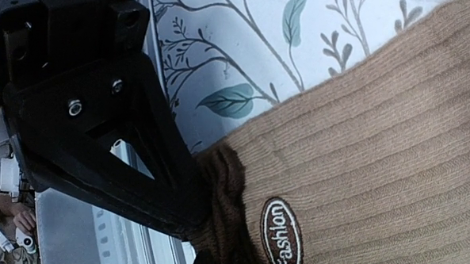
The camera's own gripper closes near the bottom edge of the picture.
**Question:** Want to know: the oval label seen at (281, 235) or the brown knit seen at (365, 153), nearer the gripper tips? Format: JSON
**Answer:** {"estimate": "oval label"}

